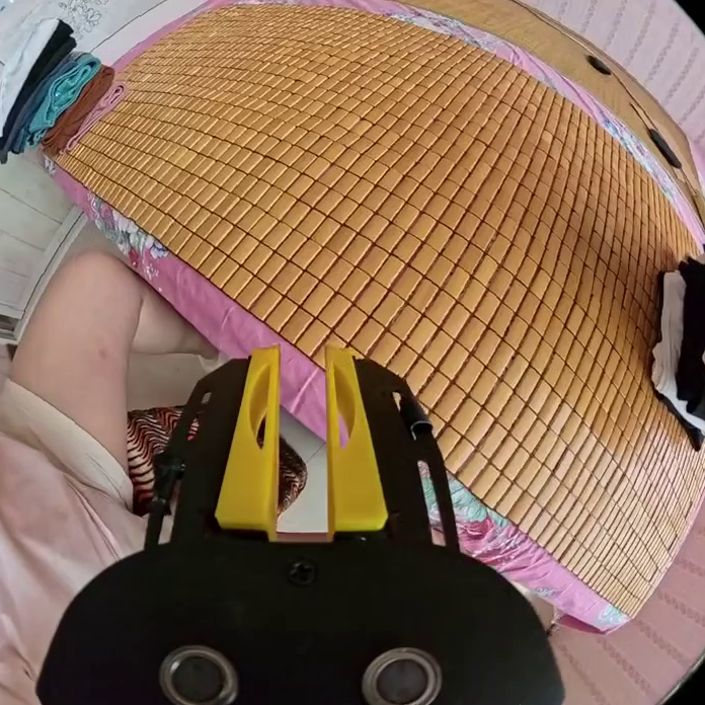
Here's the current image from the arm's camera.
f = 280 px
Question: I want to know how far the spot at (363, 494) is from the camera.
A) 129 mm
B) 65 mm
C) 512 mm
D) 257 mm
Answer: B)

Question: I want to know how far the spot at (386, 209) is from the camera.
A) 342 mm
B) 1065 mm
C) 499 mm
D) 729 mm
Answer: A)

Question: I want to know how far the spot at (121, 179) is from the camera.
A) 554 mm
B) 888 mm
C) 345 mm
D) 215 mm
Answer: C)

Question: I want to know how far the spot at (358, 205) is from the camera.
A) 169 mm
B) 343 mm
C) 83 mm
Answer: B)

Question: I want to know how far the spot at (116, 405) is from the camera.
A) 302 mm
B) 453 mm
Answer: A)

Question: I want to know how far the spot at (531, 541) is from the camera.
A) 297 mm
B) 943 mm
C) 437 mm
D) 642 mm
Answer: A)

